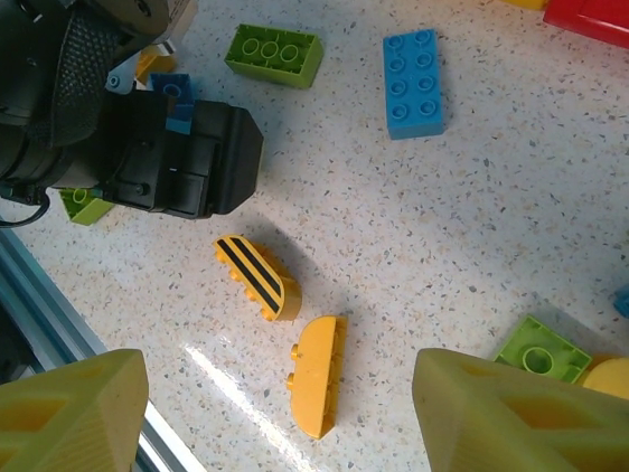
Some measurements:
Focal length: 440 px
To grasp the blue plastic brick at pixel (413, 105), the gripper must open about 31 mm.
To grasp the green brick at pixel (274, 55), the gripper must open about 36 mm.
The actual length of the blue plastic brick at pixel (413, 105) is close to 66 mm.
